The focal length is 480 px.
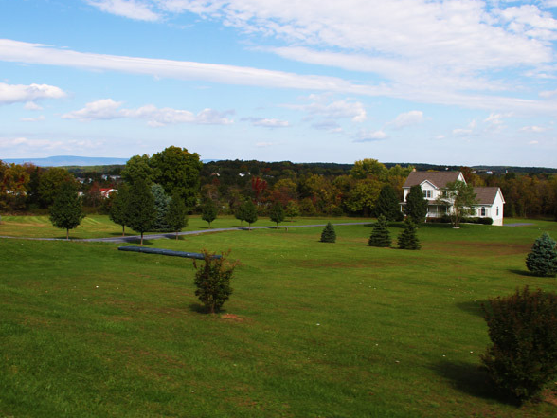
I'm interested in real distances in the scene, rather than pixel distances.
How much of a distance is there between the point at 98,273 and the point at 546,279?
86.6 feet

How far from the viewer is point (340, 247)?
4580 centimetres

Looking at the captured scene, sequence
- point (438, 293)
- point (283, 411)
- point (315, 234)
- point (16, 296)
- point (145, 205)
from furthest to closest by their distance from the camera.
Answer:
point (315, 234), point (145, 205), point (438, 293), point (16, 296), point (283, 411)

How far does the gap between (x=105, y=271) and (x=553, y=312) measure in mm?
20384

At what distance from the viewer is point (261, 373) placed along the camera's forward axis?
31.9 feet

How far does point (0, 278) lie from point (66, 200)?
24.8 m

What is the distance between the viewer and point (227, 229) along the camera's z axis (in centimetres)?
6378

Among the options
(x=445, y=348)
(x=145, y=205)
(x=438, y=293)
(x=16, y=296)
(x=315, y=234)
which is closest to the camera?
(x=445, y=348)

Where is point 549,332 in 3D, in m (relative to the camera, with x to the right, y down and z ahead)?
(4.94, 2.24, 8.66)

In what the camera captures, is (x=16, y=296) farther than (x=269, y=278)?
No

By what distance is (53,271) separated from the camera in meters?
22.6

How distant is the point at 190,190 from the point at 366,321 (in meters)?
64.2

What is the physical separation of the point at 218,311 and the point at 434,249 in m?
37.7

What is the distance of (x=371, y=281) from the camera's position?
26441 millimetres

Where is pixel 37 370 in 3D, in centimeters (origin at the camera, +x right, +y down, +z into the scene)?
(-411, 275, 830)

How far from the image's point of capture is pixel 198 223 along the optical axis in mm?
74640

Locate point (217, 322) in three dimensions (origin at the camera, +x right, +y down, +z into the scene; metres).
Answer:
(-1.82, 3.40, 14.42)

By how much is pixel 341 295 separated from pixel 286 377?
12.1 metres

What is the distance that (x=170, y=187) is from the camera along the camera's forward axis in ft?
250

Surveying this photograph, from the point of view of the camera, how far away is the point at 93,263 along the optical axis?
26556 millimetres

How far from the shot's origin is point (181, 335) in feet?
41.0

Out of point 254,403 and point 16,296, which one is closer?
point 254,403

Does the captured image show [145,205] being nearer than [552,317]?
No
